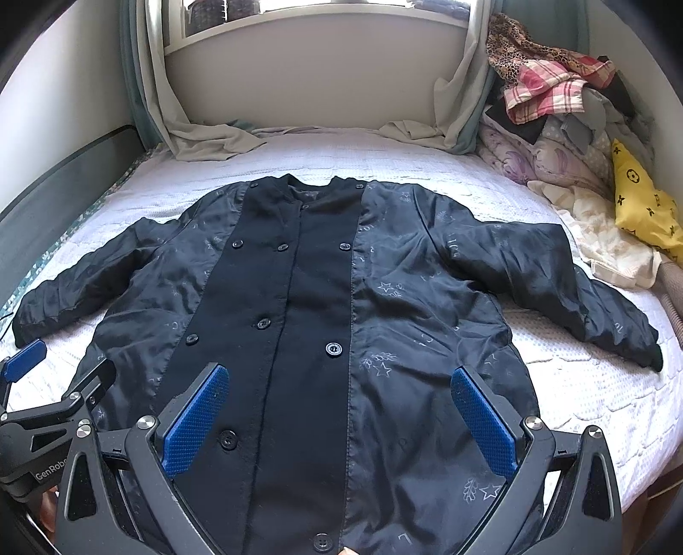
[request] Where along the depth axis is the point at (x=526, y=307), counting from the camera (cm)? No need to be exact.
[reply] about 25 centimetres
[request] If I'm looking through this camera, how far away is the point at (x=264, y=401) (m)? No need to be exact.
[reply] about 0.20 metres
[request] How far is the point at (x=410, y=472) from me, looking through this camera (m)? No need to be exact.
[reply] about 0.16 metres
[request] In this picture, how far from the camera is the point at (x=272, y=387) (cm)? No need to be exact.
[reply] about 21 centimetres
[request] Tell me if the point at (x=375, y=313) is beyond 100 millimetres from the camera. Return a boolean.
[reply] true
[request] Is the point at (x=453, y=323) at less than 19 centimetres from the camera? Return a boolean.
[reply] false
